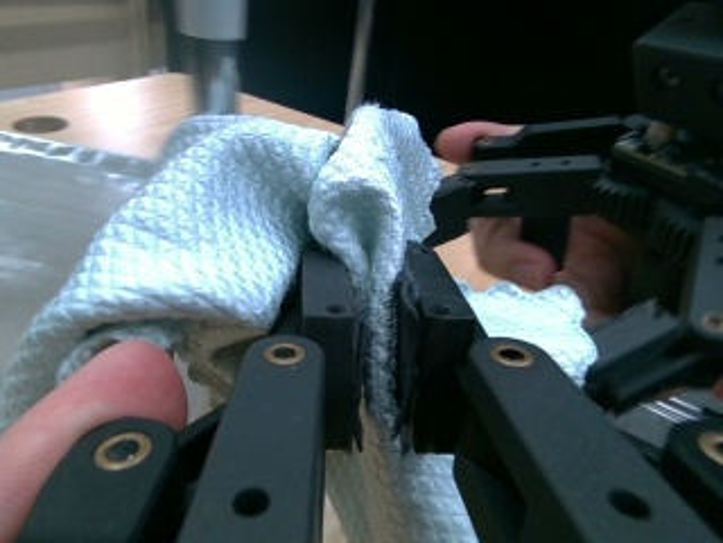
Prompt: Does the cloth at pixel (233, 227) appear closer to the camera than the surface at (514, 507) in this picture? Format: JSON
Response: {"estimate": false}

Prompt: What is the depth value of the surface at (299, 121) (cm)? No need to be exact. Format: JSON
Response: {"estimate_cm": 57}

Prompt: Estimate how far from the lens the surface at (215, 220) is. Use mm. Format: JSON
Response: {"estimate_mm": 94}

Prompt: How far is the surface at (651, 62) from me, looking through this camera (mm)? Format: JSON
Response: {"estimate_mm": 164}

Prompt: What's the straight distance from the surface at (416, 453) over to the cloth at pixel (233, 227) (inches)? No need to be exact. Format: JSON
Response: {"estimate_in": 2}

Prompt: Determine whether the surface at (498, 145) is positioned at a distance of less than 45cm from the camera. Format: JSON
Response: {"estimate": true}

